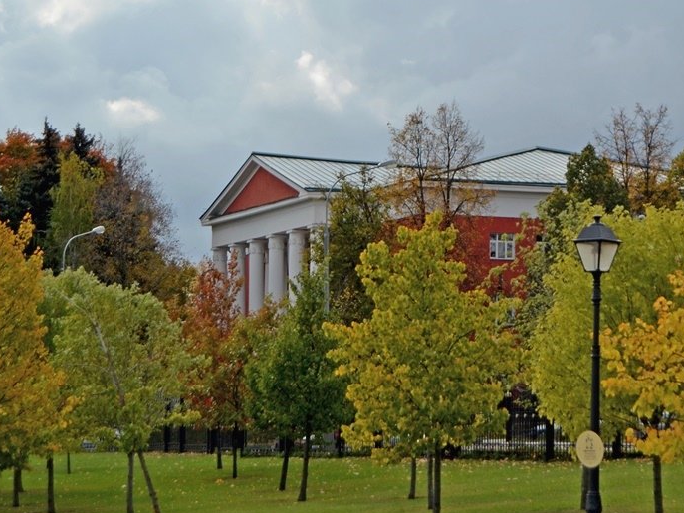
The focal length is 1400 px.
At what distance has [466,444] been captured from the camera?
22326mm

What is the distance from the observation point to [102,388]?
2536cm

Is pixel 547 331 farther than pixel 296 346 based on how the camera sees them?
No

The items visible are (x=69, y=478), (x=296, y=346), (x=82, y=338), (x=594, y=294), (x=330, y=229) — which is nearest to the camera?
(x=594, y=294)

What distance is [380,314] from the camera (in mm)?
21604

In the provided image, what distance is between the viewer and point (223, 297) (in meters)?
55.0

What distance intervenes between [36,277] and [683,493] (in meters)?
15.6

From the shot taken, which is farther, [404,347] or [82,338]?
[82,338]

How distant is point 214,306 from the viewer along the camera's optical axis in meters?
54.2

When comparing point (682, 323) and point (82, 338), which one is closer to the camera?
point (682, 323)

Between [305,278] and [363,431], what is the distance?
60.4 ft

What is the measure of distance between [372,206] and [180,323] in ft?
75.1

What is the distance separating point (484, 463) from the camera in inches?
1748

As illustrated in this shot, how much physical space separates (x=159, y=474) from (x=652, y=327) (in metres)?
30.9

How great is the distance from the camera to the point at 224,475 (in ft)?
152

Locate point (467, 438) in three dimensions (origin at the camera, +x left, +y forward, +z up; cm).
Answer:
(-192, 2136, -279)

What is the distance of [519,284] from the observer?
170 feet

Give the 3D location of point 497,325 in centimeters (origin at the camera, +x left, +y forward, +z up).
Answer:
(-267, 2389, -118)

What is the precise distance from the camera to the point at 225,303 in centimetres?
5485

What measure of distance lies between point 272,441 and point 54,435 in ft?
103

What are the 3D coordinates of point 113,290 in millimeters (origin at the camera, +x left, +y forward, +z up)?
(4587, 28307, -680)

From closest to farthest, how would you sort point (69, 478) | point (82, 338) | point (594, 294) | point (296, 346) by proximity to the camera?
point (594, 294) → point (82, 338) → point (296, 346) → point (69, 478)

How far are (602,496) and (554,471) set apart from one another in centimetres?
725
